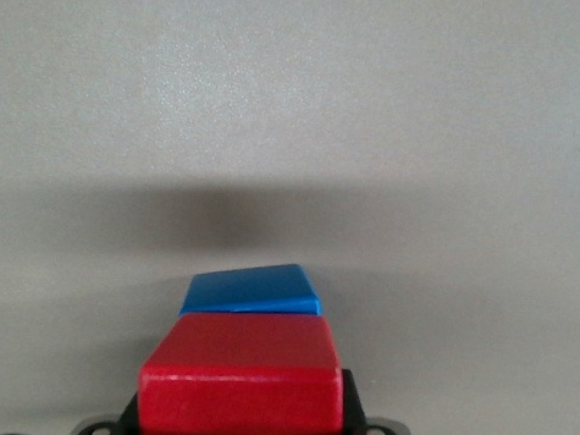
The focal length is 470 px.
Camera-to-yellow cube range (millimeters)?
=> I'd need a view that shows the yellow cube, and this one doesn't.
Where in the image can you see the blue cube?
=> (252, 291)
